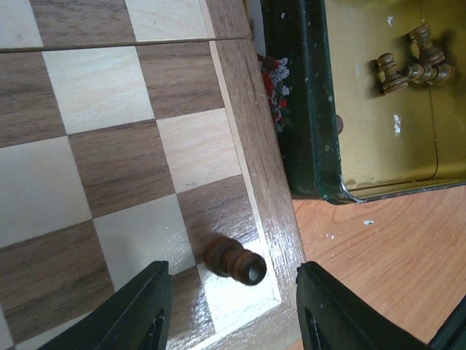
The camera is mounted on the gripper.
Operator: Hey, how wide's the dark brown pawn located at column 227, row 258? Answer in a sentence.
Robot: For the dark brown pawn located at column 227, row 258, the width is 1.2 cm.
Operator: distance from camera to the dark brown pawn located at column 227, row 258? Answer in a sentence.
Robot: The depth of the dark brown pawn located at column 227, row 258 is 10.4 cm.
